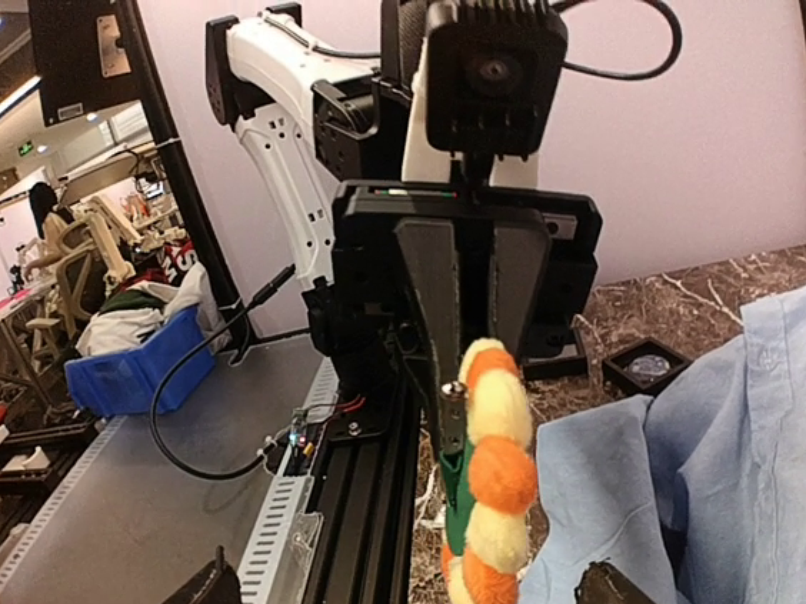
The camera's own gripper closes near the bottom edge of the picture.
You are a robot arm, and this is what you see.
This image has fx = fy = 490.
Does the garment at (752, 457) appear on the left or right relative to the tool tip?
Right
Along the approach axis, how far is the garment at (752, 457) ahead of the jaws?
4.7 inches
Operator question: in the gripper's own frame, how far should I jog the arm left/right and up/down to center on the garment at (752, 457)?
7.8 inches to the right, then 2.8 inches down
